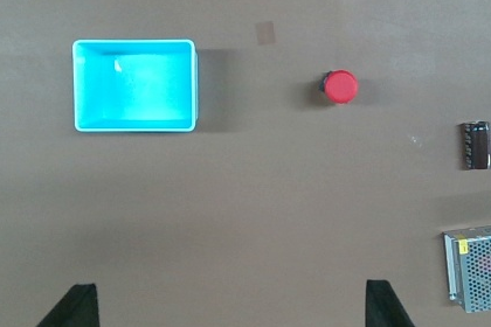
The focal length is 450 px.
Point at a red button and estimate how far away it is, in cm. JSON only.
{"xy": [340, 84], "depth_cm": 52.7}
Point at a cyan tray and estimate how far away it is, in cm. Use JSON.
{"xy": [133, 127], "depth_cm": 55.7}
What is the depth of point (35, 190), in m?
0.614
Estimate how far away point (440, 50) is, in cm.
60.2
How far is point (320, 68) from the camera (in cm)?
60.4
